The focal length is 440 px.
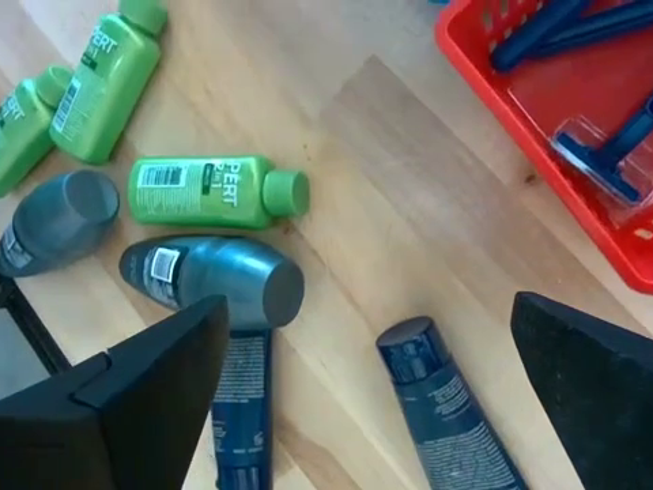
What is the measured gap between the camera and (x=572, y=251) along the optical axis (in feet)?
0.612

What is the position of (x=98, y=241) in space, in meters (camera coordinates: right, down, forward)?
(-0.129, -0.002, 0.253)

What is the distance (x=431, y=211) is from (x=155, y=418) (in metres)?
0.161

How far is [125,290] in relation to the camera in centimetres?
27.5

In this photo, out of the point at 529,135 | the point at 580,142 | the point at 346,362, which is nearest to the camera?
the point at 529,135

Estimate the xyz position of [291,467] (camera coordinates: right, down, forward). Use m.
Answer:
(-0.019, 0.123, 0.245)

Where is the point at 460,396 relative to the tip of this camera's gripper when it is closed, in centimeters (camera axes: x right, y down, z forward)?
(4.5, 4.7, 8.0)

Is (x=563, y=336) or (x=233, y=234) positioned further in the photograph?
(x=233, y=234)

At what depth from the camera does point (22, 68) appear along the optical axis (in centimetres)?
29.4

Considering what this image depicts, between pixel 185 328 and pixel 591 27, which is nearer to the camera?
pixel 185 328

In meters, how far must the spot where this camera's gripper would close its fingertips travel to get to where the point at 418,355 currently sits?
0.087

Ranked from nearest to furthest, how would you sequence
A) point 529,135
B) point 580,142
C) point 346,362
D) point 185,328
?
point 185,328 → point 529,135 → point 580,142 → point 346,362

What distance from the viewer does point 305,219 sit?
23.0 centimetres

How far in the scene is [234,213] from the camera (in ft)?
0.708

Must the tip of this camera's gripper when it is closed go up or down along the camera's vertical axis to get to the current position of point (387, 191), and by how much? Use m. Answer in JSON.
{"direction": "up", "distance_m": 0.044}

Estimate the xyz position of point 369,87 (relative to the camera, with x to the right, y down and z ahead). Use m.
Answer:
(0.021, -0.076, 0.213)

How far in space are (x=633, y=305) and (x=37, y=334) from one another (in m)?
0.351

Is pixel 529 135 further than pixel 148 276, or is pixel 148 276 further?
pixel 148 276

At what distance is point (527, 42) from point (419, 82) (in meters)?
0.050

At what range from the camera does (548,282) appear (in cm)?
19.1

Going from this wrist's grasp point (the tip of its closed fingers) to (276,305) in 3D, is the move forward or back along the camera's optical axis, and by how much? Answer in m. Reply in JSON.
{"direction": "forward", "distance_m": 0.093}

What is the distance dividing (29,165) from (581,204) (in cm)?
30.5

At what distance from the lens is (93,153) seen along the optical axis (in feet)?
0.835

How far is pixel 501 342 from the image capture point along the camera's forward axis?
0.200 metres

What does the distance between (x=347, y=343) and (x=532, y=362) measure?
0.136 m

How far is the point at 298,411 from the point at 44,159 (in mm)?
228

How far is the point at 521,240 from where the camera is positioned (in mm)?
193
